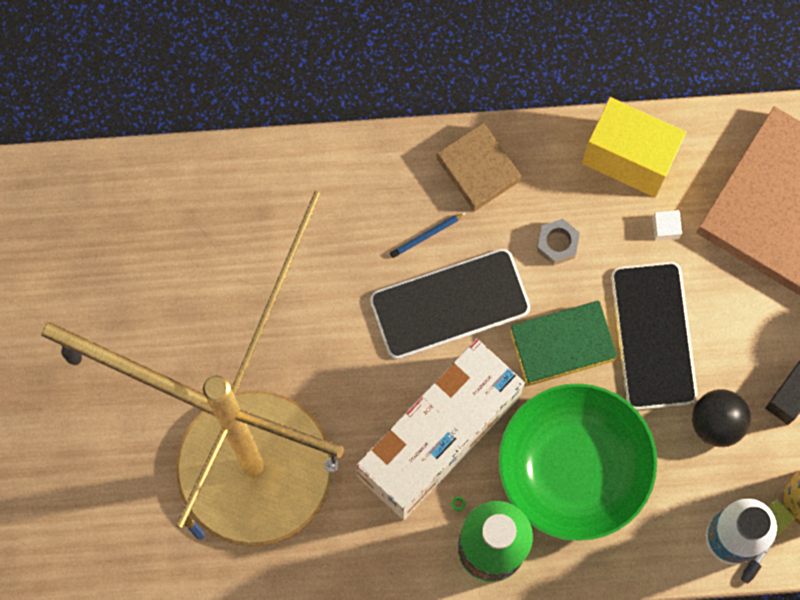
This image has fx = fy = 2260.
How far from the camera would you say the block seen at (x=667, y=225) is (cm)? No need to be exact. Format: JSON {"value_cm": 223}
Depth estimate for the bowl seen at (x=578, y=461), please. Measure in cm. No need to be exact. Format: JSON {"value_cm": 220}
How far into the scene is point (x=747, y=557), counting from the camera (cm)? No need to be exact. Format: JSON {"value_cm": 211}
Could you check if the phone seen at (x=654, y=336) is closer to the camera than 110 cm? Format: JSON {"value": false}
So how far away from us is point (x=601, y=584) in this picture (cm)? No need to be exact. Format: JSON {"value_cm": 218}
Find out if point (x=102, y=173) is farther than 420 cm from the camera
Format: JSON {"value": false}
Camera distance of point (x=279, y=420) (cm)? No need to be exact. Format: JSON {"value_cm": 220}
